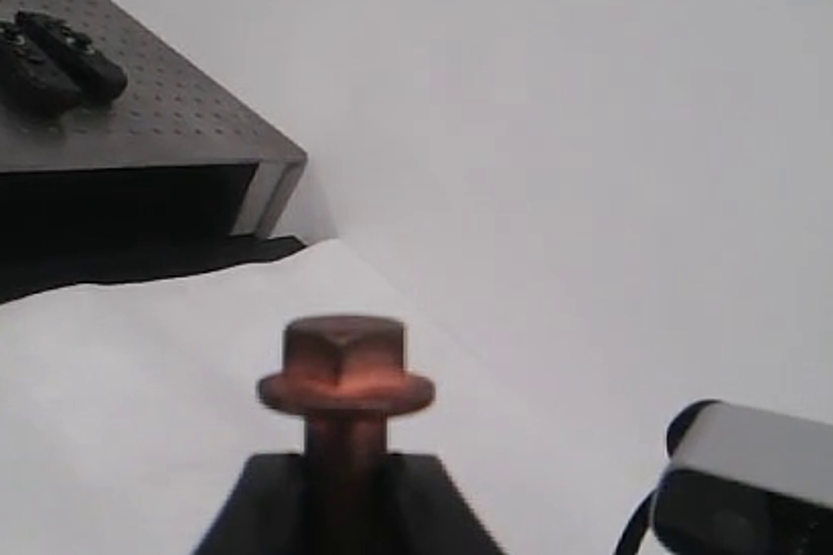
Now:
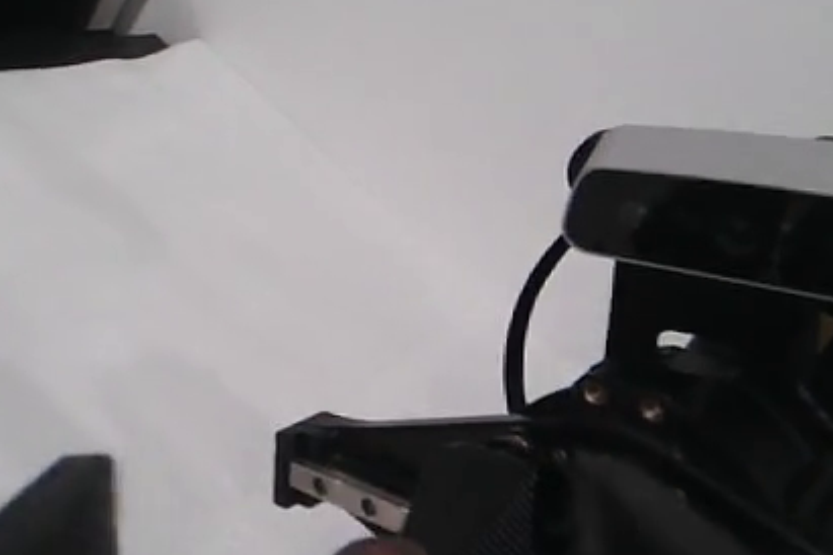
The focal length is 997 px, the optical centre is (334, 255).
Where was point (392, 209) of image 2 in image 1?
[534, 402]
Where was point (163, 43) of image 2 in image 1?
[301, 244]
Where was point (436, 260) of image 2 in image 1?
[585, 456]
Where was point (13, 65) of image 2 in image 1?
[155, 275]
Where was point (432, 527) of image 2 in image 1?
moved
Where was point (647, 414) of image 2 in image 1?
moved
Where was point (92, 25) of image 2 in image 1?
[234, 230]
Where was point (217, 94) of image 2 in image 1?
[352, 291]
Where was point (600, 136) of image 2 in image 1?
moved
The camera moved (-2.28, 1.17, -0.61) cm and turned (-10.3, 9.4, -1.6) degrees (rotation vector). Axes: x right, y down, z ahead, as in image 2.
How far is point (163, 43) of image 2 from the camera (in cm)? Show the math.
Same point in image 1: (301, 244)
Lens distortion: small
Corrected for the turn = (301, 244) rotated by (10.3, -9.4, 1.6) degrees = (135, 57)
Disparity in x = 135 - 163 = -28 px
Pixels from centre = 135 - 334 = -199 px
Depth = (focal length * move right - pixels from centre * move ahead) / disparity = (997 * (-2.28) - (-199) * (-0.61)) / (-28) = (-2273.16 - 121.39) / (-28) = -2394.55 / (-28) = 85.5 cm
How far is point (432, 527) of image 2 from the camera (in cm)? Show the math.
Same point in image 1: it moved, so can't triangulate
Depth ≈ 18.5 cm
